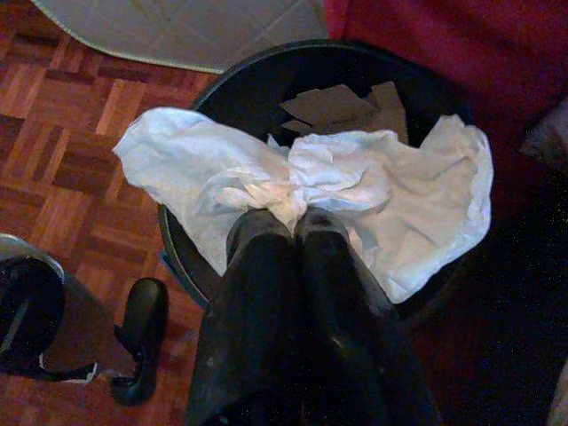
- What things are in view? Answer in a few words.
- Black gripper fingers, crumpled white tissue, round black bin, brown cardboard pieces, wooden floor, red fabric
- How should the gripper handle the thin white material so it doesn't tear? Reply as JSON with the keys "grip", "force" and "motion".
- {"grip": "pinch the bunched part in the middle", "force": "light", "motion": "move slowly and avoid pulling on the loose edges"}
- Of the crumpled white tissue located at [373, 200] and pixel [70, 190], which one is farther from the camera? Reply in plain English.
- It's pixel [70, 190].
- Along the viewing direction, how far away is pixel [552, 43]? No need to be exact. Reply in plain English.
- Around 236 millimeters.
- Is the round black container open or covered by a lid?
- Open, no lid on it
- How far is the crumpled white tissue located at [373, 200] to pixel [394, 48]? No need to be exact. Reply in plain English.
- It's about 256 millimeters.
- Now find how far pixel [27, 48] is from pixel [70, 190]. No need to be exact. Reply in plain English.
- Looks like 362 millimeters.
